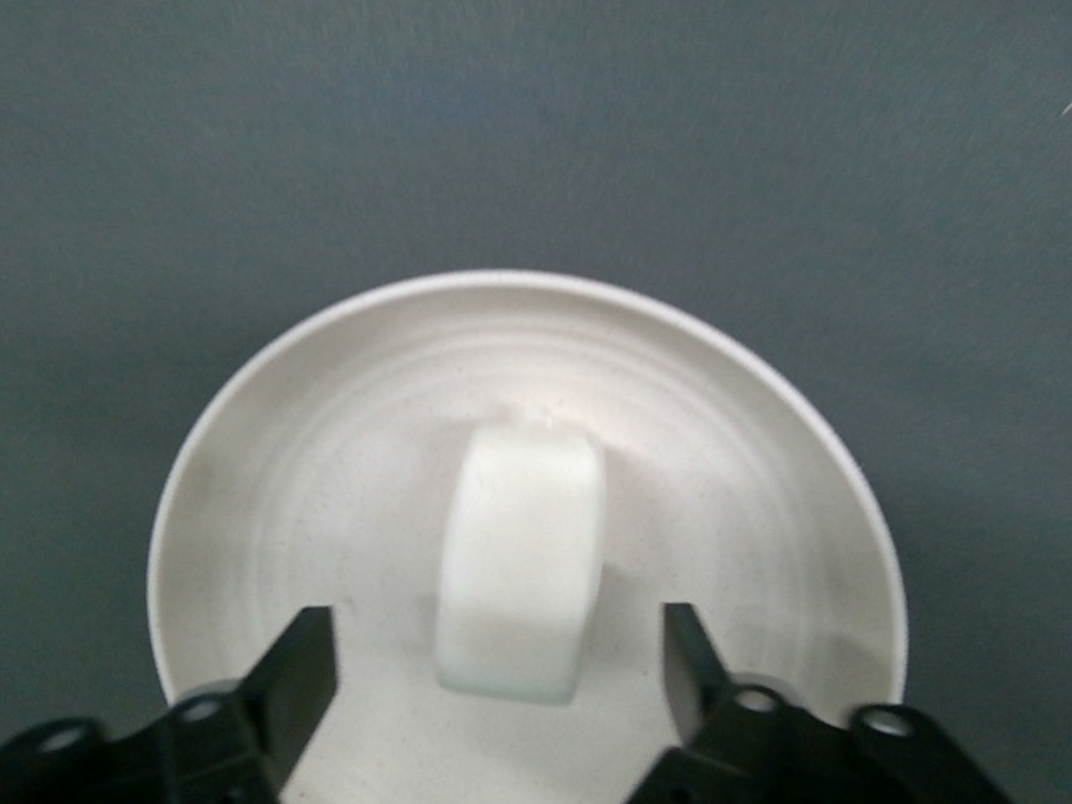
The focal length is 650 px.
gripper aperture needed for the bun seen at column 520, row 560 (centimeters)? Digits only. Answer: 3.9
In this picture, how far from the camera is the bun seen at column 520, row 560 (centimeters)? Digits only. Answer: 15.6
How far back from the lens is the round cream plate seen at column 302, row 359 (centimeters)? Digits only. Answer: 16.5
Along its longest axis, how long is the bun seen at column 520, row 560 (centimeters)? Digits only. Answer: 7.0
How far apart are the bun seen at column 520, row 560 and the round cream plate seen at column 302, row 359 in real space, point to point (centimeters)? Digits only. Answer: 7.5
